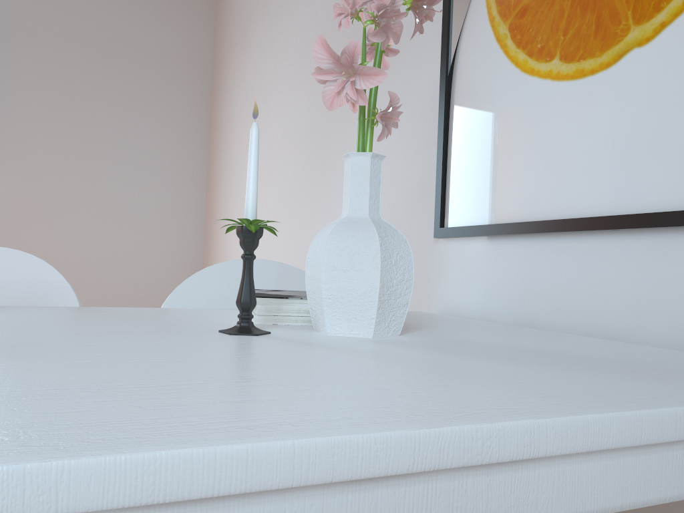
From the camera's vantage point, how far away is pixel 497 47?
3.74ft

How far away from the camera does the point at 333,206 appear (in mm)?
1804

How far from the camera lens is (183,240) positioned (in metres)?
3.31

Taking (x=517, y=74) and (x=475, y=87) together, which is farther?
(x=475, y=87)

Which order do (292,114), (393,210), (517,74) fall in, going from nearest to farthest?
(517,74)
(393,210)
(292,114)

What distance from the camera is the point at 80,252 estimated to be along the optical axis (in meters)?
3.09

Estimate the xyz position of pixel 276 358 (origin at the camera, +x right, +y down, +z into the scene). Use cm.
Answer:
(-4, 10, 55)

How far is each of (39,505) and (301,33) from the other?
208 cm

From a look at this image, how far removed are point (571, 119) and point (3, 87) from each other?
288 cm

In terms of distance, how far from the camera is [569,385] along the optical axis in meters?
0.48

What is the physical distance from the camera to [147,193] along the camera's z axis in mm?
3236

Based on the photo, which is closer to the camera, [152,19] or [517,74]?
[517,74]

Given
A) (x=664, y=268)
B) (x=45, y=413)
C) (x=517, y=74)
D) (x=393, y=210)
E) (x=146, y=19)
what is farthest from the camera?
(x=146, y=19)

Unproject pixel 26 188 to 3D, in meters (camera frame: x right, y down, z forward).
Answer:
(-1.50, -0.31, 2.99)

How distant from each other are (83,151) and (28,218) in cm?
44

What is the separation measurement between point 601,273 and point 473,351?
0.37 m

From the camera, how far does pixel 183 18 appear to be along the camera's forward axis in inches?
131

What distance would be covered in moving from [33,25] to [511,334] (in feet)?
9.98

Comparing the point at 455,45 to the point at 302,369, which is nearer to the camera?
the point at 302,369

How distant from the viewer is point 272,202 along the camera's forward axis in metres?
2.32

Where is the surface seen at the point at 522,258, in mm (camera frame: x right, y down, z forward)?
(356, 16, 1063)

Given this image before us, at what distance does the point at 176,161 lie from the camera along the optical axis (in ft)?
10.8

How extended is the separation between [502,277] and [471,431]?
2.66 feet
